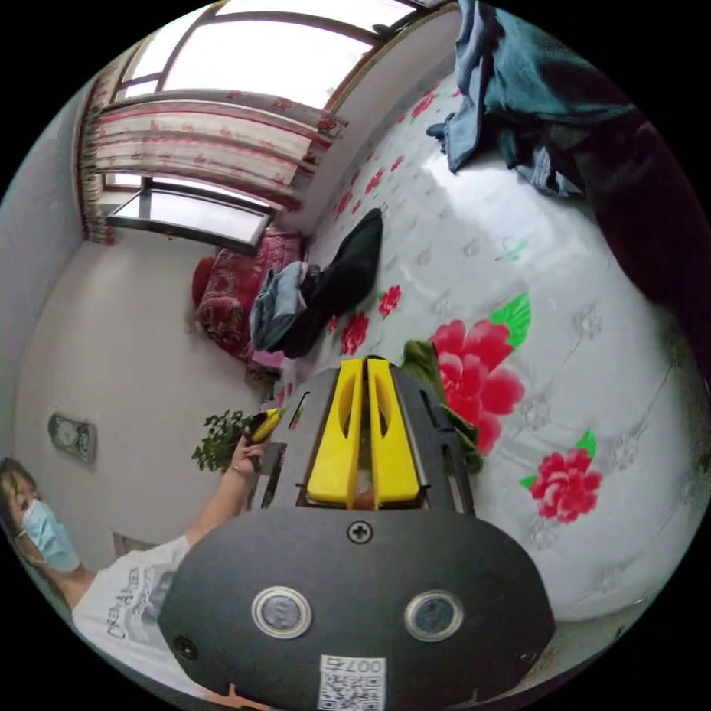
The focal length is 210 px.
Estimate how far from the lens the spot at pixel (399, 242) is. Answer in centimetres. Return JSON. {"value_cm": 69.6}
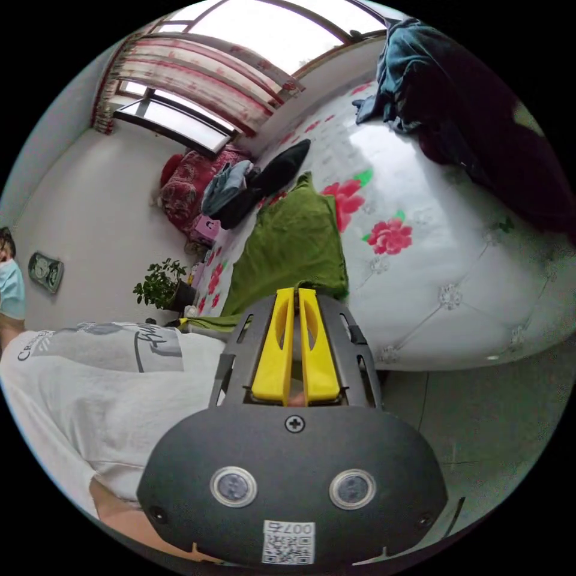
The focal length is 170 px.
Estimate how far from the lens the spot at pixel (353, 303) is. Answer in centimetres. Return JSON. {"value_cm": 34.9}
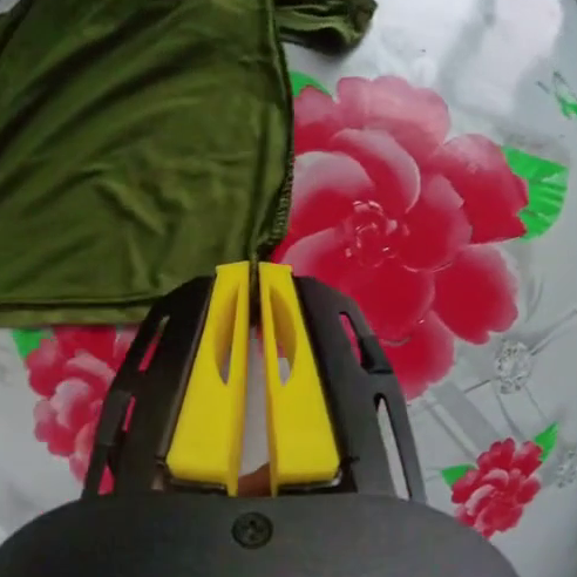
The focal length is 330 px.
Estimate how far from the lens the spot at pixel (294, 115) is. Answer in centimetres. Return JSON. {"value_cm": 25.2}
